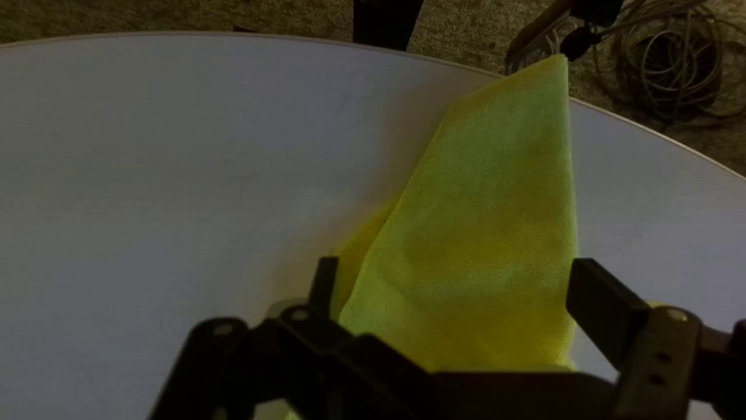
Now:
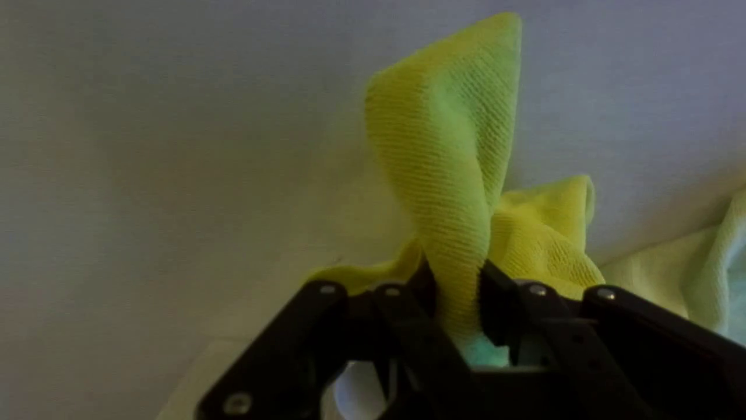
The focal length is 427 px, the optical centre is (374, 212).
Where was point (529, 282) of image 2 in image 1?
on the gripper
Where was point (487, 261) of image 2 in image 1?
on the gripper
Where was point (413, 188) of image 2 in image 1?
moved
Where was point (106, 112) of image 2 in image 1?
out of view
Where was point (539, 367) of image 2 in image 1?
on the gripper
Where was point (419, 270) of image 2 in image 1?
on the gripper
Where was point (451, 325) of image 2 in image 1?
on the gripper
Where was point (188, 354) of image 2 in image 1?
out of view
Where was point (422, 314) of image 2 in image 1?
on the gripper
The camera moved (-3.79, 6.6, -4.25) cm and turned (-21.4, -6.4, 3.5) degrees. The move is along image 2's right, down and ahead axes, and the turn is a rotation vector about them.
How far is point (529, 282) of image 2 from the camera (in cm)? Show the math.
Same point in image 1: it moves with the camera, so can't triangulate
Depth by eye ≈ 12.6 cm
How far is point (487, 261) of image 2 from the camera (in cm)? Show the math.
Same point in image 1: it moves with the camera, so can't triangulate
Depth by eye ≈ 14.6 cm
